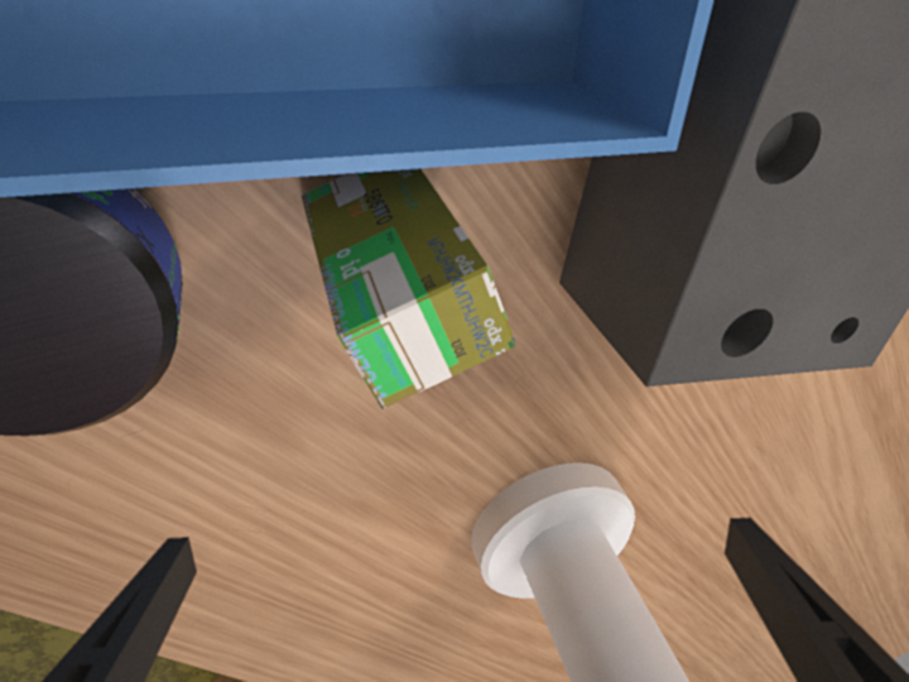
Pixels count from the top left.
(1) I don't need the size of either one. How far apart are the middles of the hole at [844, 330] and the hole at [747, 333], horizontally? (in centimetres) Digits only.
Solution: 4.3
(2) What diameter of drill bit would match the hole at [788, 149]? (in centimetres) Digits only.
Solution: 2.0
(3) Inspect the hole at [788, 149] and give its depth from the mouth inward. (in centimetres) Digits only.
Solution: 1.1
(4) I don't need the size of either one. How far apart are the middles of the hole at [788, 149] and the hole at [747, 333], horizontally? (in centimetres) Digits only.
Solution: 6.2
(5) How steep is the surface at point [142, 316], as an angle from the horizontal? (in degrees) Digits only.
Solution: 0
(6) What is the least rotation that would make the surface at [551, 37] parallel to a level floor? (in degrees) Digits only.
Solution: 0
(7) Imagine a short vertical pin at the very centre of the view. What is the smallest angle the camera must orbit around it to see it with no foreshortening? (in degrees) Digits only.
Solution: 50
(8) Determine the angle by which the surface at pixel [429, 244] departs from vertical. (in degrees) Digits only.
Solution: 0
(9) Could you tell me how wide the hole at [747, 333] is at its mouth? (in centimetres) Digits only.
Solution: 1.9
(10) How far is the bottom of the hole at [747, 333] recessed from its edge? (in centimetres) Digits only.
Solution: 1.2
